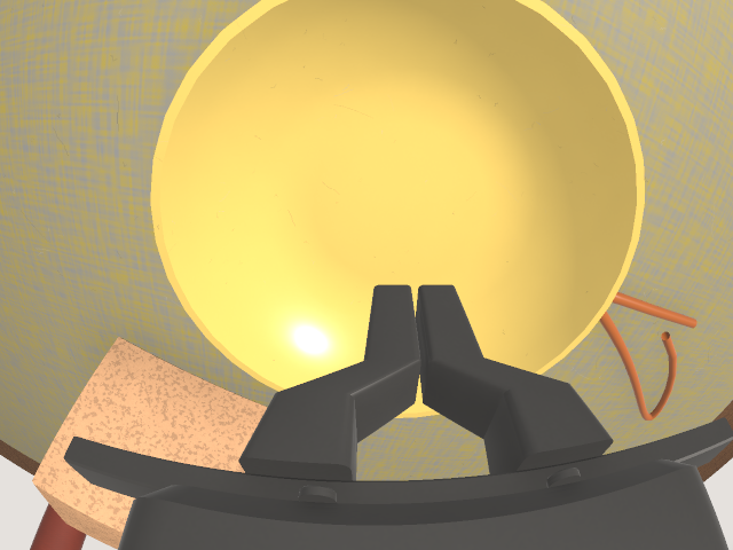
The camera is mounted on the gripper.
Between the box seen at (143, 422) and the bowl seen at (395, 180), the one closer to the camera is the bowl.
By my estimate, the surface at (422, 5) is 66 millimetres from the camera.
The surface at (103, 317) lies at roughly 153 millimetres from the camera.
The surface at (381, 28) sits 75 millimetres from the camera.
Between the surface at (728, 243) and the surface at (23, 361), the one more in the foreground is the surface at (728, 243).
From the lens, the surface at (170, 324) is about 152 millimetres away.
By my estimate, the surface at (486, 32) is 71 millimetres from the camera.
